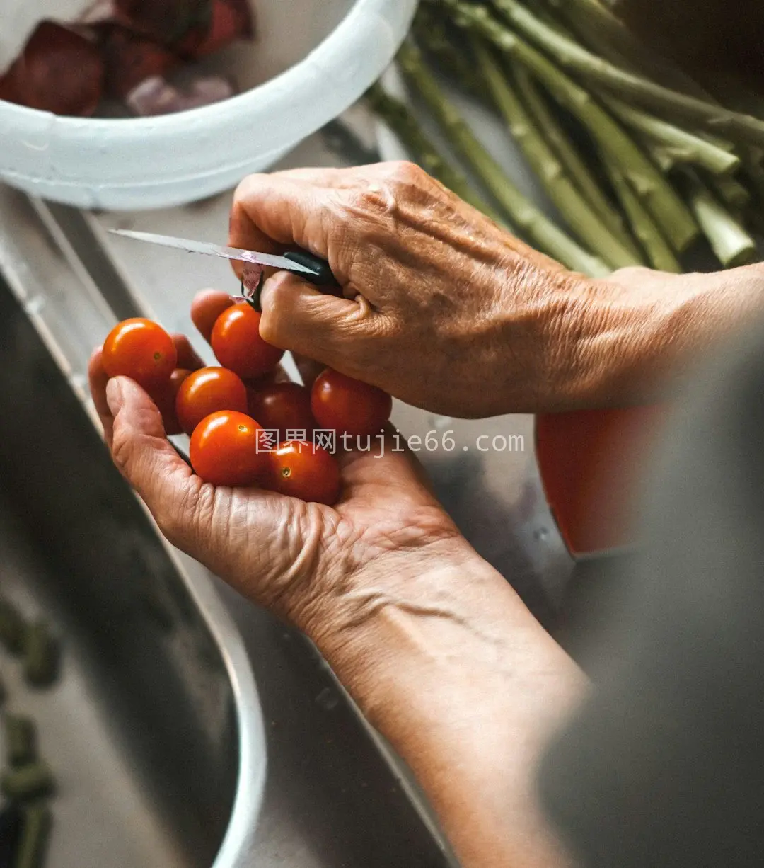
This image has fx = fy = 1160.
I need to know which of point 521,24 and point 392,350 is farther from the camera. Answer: point 521,24
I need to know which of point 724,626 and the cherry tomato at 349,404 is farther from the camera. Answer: the cherry tomato at 349,404
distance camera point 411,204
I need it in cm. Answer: 42.0 cm
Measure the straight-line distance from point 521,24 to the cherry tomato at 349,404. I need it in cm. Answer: 21.3 cm
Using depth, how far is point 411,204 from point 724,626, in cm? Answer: 20.4 cm
